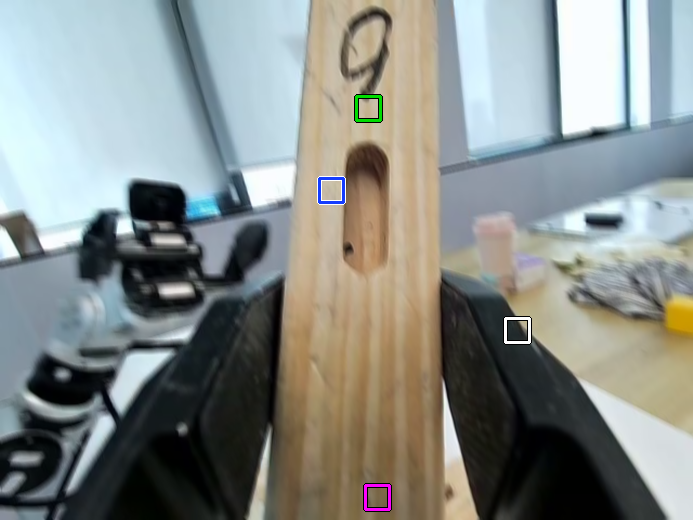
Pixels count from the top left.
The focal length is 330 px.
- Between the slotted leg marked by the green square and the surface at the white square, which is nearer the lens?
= surface at the white square
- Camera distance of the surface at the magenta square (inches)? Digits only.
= 2.9
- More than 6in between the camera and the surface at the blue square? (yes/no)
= No.
